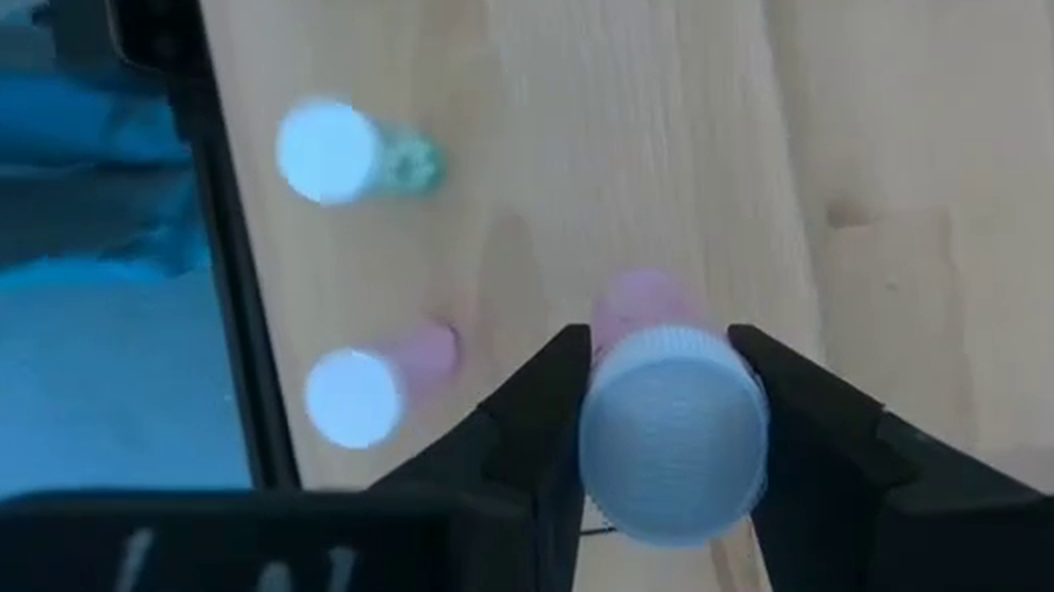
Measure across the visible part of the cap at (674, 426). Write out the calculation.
True size ≈ 2.7 cm
Opposite edges: (674, 327), (674, 545)
Size in the image = 545 − 327 = 218 px
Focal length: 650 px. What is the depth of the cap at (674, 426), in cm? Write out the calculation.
Distance from the camera = focal length × true size / size in the image = 650 × 2.7 / 218 = 8.1 cm
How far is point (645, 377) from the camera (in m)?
0.078
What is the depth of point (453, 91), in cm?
22.8
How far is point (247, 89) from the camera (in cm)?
23.4
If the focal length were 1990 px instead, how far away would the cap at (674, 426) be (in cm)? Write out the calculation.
Distance from the camera = focal length × true size / size in the image = 1990 × 2.7 / 218 = 24.6 cm
